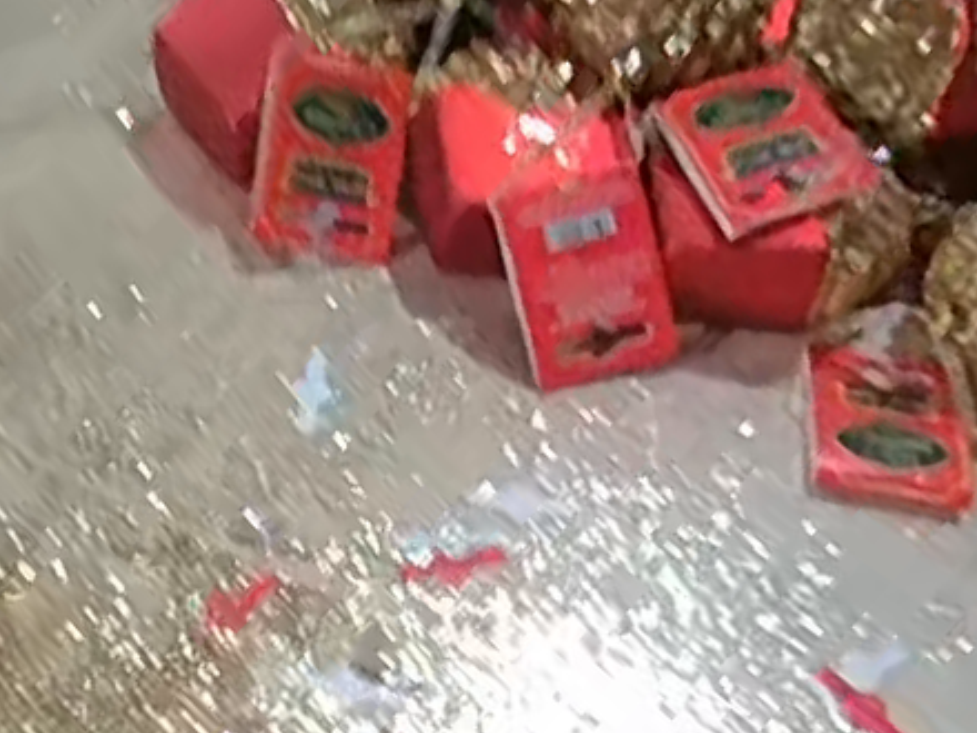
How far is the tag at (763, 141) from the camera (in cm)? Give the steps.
Opposite edges: (720, 76), (810, 216)
Actual size ≈ 5.0 cm
Apparent size = sqrt((810 - 720)^2 + (216 - 76)^2) = 166 px
Focal length ≈ 1340 px
Distance from the camera = focal length * actual size / apparent size = 1340 * 5.0 / 166 = 40.4 cm
